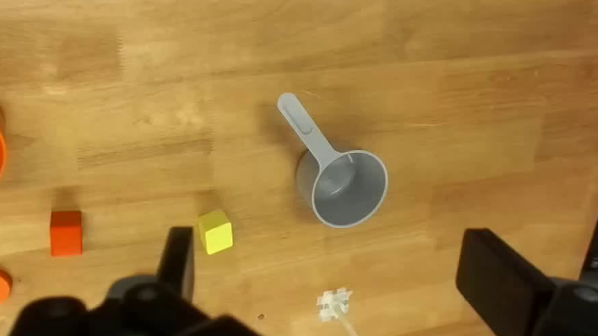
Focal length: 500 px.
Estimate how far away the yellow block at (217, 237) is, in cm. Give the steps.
True size ≈ 4.3 cm
Edges: (210, 212), (221, 251)
Size in pixels = √((221 − 210)² + (251 − 212)²) = 41 px
Depth = focal length × true size / size in pixels = 500 × 4.3 / 41 = 52.4 cm
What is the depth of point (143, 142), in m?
0.485
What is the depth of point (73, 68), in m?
0.440
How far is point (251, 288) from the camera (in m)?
0.594
